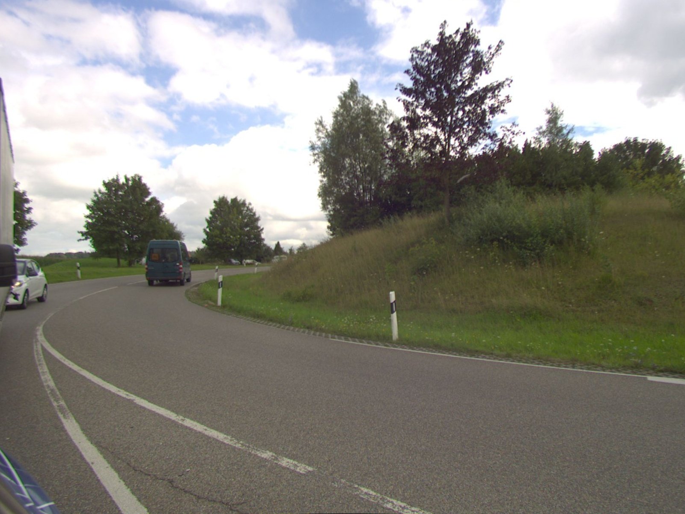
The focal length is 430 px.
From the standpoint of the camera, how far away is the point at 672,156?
37467mm

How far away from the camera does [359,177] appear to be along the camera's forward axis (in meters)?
26.2

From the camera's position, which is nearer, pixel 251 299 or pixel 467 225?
pixel 467 225

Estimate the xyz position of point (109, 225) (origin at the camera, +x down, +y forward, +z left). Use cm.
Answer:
(-335, 4806, 2595)

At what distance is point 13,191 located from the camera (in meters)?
5.07

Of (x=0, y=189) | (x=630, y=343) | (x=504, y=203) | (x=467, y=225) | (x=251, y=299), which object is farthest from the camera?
(x=251, y=299)

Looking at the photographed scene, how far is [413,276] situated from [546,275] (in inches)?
170

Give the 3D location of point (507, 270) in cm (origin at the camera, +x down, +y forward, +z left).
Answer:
(43, 1340, -520)

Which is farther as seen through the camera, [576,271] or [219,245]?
[219,245]

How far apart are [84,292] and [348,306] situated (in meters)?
13.6

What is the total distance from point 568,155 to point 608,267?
13.8 metres

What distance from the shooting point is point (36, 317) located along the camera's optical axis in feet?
37.4

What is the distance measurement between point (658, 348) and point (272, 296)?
14.6 m

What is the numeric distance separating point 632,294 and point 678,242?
3.49 metres

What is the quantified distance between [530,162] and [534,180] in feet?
4.81

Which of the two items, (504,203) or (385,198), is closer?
(504,203)

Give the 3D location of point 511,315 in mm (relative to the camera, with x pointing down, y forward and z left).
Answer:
(1502, 11319, -4510)

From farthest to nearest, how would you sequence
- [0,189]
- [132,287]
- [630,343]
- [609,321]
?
1. [132,287]
2. [609,321]
3. [630,343]
4. [0,189]

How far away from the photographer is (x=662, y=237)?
13.3 meters

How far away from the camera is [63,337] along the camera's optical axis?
8532 millimetres

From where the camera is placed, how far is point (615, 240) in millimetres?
13614

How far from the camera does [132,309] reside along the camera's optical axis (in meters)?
14.0

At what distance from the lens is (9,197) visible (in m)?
4.98
